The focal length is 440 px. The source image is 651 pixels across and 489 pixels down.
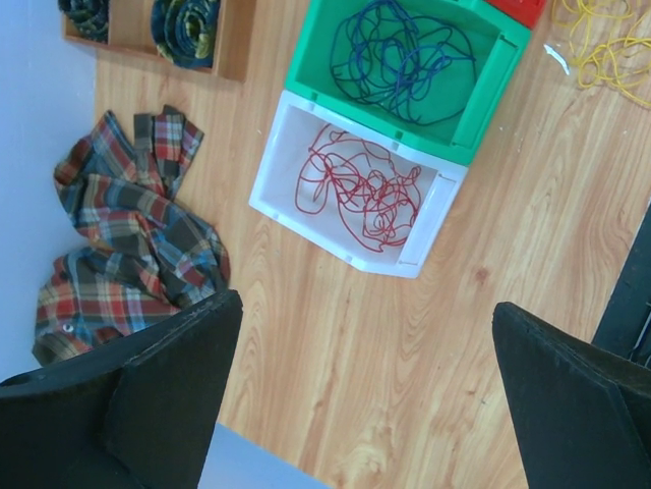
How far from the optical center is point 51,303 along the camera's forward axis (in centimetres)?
68.3

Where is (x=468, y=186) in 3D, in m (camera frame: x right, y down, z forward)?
(0.141, -0.057, 0.422)

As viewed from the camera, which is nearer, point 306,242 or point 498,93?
point 498,93

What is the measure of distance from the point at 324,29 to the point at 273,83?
0.401 ft

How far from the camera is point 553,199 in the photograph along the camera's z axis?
38.5cm

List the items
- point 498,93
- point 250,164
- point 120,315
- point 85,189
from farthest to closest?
1. point 85,189
2. point 120,315
3. point 250,164
4. point 498,93

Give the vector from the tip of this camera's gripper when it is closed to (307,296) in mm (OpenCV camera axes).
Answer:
(-34, 44, 392)

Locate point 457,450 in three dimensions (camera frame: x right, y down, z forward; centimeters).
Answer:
(14.8, 23.2, 47.8)

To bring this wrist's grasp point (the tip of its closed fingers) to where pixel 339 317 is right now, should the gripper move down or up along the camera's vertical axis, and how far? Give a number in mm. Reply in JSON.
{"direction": "down", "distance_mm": 66}

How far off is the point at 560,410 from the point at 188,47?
532mm

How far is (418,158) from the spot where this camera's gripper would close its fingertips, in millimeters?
249

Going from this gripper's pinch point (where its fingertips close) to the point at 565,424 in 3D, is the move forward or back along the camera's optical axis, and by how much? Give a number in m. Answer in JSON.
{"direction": "back", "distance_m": 0.061}

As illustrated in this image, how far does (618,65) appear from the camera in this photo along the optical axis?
1.126 feet

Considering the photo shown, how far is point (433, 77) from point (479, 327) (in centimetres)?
25.3

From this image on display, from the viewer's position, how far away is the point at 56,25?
1.947 feet

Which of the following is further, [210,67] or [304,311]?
[304,311]

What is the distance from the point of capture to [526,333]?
11.1 cm

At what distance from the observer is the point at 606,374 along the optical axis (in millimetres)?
79

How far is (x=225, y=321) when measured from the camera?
13.8 centimetres

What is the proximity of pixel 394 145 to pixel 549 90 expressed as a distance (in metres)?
0.150

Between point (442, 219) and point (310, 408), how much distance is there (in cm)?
31.2

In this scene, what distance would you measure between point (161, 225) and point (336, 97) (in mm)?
323

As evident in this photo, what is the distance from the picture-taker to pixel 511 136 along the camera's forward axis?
39.4 cm

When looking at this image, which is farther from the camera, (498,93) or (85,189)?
(85,189)

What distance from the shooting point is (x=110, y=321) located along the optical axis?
0.637 meters

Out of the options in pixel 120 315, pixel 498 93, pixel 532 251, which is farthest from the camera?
pixel 120 315

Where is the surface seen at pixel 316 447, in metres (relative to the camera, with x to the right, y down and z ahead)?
(-0.011, 0.267, 0.577)
